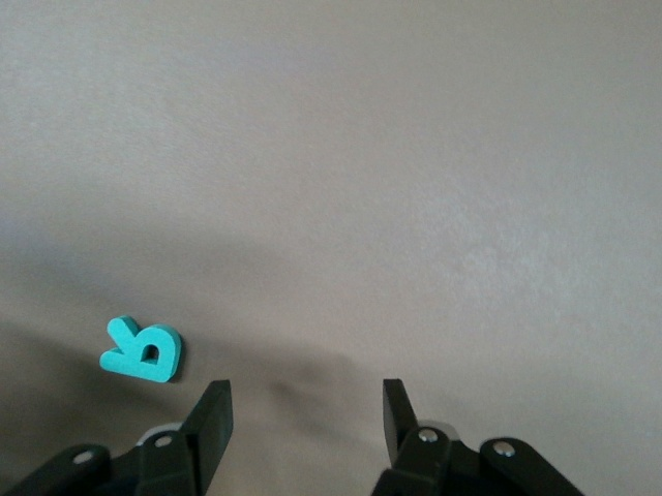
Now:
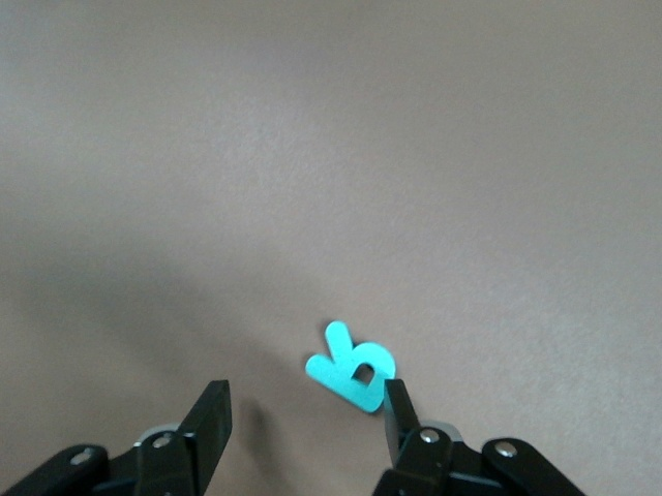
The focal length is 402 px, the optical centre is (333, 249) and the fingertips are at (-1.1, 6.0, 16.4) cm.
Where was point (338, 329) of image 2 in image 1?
[117, 324]
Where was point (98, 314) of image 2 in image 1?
out of view
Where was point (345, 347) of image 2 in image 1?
[127, 337]
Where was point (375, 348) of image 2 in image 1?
[156, 331]
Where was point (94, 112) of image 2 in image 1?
out of view
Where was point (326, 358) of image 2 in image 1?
[115, 350]
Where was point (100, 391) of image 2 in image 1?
out of view
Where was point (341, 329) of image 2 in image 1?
[120, 322]
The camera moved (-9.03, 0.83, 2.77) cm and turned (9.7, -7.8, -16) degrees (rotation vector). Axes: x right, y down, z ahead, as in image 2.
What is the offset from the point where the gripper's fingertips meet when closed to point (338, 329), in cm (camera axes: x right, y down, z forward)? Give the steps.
In image 1: (117, 324)
Lens distortion: small
Without the rotation = (117, 324) rotated by (-9.7, 7.8, 16) degrees = (156, 335)
Parallax in x = 156 - 338 = -182 px
Pixels from centre = 156 - 333 = -177 px
Depth = (focal length · move right - pixels from centre · move ahead) / parallax = (402 · (-9.03) - (-177) · 2.77) / (-182) = (-3630.06 - (-490.29)) / (-182) = -3139.77 / (-182) = 17.3 cm
Right of the camera = (x - centre x) · depth / focal length = (338 - 333) · 17.3 / 402 = 0.2 cm
Down from the camera = (y - centre y) · depth / focal length = (329 - 249) · 17.3 / 402 = 3.4 cm
From the fingertips = (right, down, depth) - fingertips = (0.2, 3.4, 17.3) - (-1.1, 6.0, 16.4) = (1.3, -2.6, 0.9) cm
If I closed now, would that point be between the fingertips? no
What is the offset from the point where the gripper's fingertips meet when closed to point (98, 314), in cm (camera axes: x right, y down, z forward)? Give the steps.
In image 1: out of view, so can't triangulate
Depth by eye ≈ 18.8 cm
Right of the camera = (x - centre x) · depth / focal length = (98 - 333) · 18.8 / 402 = -11.0 cm
Down from the camera = (y - centre y) · depth / focal length = (314 - 249) · 18.8 / 402 = 3.0 cm
From the fingertips = (right, down, depth) - fingertips = (-11.0, 3.0, 18.8) - (-1.1, 6.0, 16.4) = (-9.9, -3.0, 2.4) cm
If I closed now, would that point be between the fingertips? no
